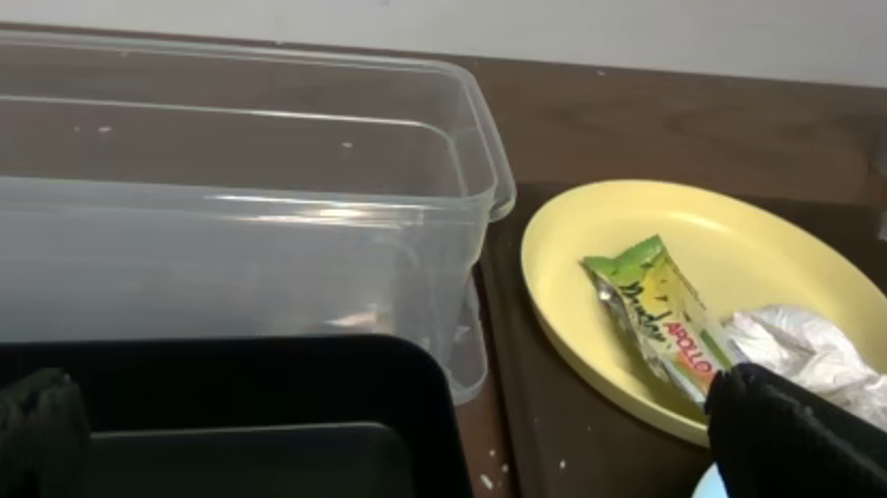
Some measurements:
Operator: Quick one: is the snack wrapper at column 648, row 296 leftward of the tool tip?
a: Yes
b: No
Robot: b
Operator: Can you tell me the distance from the gripper's fingers to the black tray at column 272, row 439?
a: 20 cm
b: 10 cm
Robot: a
Operator: At what distance from the camera does the snack wrapper at column 648, row 296 appear?
a: 49 cm
b: 73 cm
c: 109 cm
d: 33 cm
Robot: d
